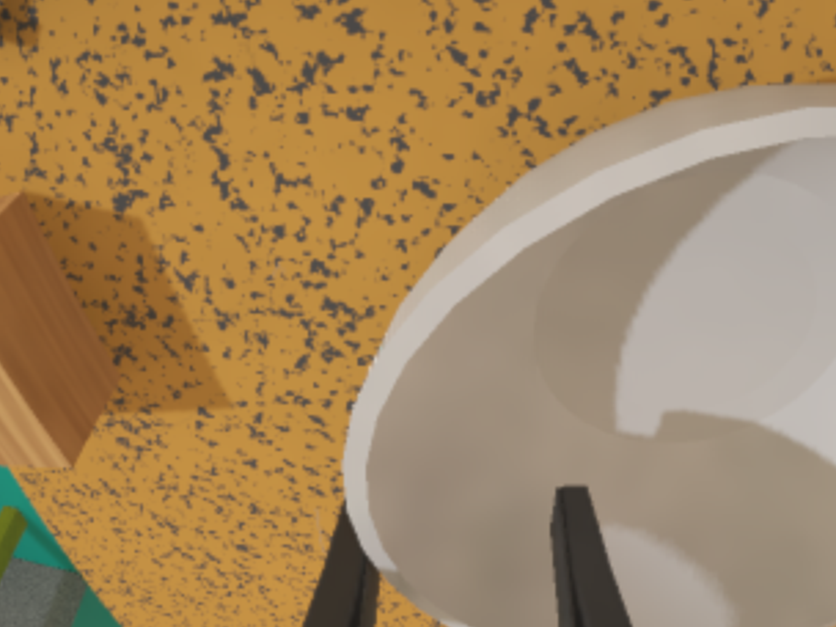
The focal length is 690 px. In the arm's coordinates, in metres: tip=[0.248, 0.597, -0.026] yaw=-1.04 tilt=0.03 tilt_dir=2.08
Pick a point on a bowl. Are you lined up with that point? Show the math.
Bowl: pixel (730, 369)
Going straight down, the gripper lands at: (468, 481)
Error right in the image: about 0.050 m
Error up in the image: about 0.011 m
Image right, in the arm's axes = (cos(yaw), sin(yaw)) = (cos(-1.04), sin(-1.04)) = (0.506, -0.862)
Image up, in the arm's axes = (-sin(yaw), cos(yaw)) = (0.862, 0.506)
Move = error right * image right + error up * image up = 0.050 * (0.506, -0.862) + 0.011 * (0.862, 0.506) = (0.035, -0.038) m
New position = tip + move = (0.248, 0.597) + (0.035, -0.038) = (0.283, 0.559) m
Distance to move = sqrt(0.035^2 + (-0.038)^2) = 0.052 m
Lined up (within 0.02 m)? 0.052 >= 0.02, so no
